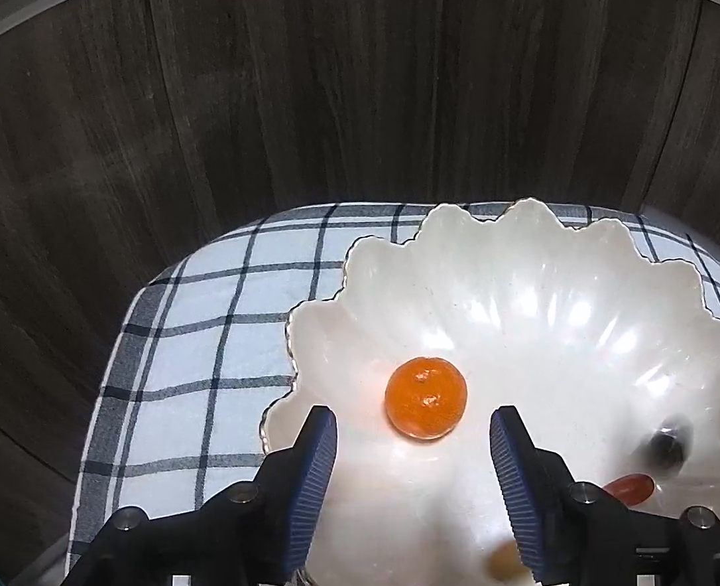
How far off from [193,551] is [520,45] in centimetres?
63.4

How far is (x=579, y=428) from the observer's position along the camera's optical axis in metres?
0.209

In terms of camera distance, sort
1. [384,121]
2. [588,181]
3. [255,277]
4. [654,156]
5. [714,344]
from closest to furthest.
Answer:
[714,344]
[255,277]
[654,156]
[588,181]
[384,121]

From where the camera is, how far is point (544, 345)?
0.833 ft

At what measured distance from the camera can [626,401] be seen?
216 mm

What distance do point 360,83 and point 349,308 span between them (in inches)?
16.93

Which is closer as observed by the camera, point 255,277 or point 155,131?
point 255,277

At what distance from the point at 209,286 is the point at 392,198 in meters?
0.473

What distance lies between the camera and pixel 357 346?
0.751ft

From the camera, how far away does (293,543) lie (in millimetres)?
71

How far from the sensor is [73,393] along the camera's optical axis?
433 millimetres

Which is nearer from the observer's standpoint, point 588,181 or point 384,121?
point 588,181

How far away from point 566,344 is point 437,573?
0.566ft

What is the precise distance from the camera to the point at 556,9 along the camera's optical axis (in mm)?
399

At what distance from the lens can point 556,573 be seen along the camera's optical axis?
5.8 centimetres

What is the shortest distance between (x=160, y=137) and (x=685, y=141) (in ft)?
2.034

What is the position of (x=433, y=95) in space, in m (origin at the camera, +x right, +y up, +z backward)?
(0.119, 0.345, -0.642)

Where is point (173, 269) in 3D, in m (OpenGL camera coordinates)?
(-0.169, 0.023, -0.341)

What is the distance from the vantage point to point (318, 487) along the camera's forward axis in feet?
0.312

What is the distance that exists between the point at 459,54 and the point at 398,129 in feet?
0.542

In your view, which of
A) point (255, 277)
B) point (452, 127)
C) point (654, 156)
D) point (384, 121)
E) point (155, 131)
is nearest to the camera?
point (255, 277)

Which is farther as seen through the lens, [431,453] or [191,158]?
[191,158]

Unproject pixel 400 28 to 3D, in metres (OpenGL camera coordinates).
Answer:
(0.046, 0.392, -0.510)
